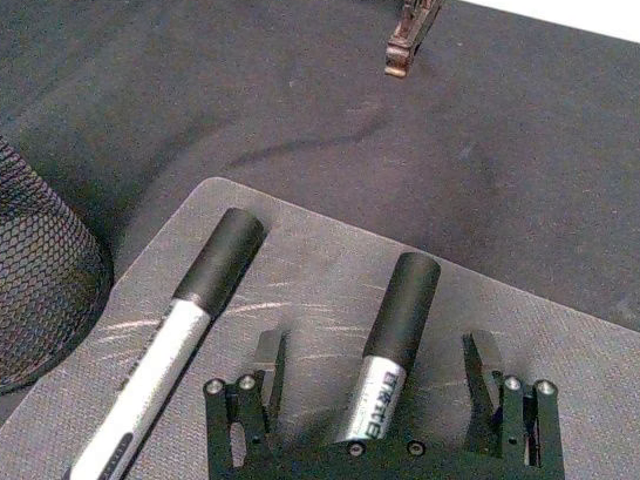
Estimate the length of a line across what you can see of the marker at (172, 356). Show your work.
Real span ≈ 1.5 cm
Edge pixels: (150, 342), (185, 364)
Span in pixels = √((185 - 150)² + (364 - 342)²) = 41 px
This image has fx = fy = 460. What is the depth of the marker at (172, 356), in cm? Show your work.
Distance = focal length · real span / span in pixels = 460 · 1.5 / 41 = 16.8 cm
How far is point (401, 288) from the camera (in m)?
0.182
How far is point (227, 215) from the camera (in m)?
0.200
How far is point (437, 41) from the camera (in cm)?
30.6
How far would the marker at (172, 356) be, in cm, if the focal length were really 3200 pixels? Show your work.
Distance = focal length · real span / span in pixels = 3200 · 1.5 / 41 = 117.1 cm
